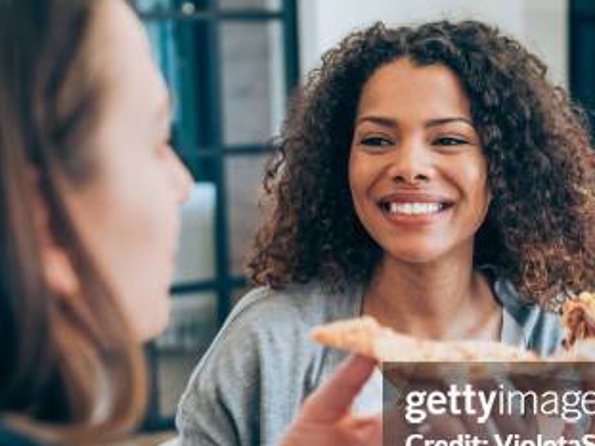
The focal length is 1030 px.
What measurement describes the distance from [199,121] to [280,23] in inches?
15.7

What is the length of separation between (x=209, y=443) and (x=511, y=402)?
537mm

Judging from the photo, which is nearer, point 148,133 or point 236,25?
point 148,133

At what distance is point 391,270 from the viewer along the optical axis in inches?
53.7

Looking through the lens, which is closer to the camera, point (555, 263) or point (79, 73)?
point (79, 73)

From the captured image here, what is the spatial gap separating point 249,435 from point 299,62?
7.29 ft

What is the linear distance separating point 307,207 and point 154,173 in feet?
2.59

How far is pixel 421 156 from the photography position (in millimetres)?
1302

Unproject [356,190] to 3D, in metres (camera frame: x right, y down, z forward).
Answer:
(0.08, -0.04, 1.34)

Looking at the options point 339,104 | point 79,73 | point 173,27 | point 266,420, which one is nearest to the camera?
point 79,73

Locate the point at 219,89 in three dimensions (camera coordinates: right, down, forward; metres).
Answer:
(-0.25, -0.42, 3.26)

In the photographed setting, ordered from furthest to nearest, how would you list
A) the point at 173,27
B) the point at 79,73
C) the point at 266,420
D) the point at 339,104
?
the point at 173,27 > the point at 339,104 > the point at 266,420 > the point at 79,73

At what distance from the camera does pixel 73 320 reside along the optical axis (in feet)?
1.96

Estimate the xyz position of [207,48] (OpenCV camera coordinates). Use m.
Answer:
(-0.28, -0.54, 3.25)

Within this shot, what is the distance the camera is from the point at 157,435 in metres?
3.35

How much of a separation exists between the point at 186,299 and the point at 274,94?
727 mm

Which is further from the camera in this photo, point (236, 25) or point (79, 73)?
point (236, 25)

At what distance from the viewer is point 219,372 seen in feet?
4.03

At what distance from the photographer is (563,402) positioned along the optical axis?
29.8 inches

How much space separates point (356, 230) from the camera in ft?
4.59

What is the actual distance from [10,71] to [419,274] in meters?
0.87

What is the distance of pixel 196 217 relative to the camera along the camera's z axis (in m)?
3.36

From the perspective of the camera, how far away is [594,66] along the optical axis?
307cm
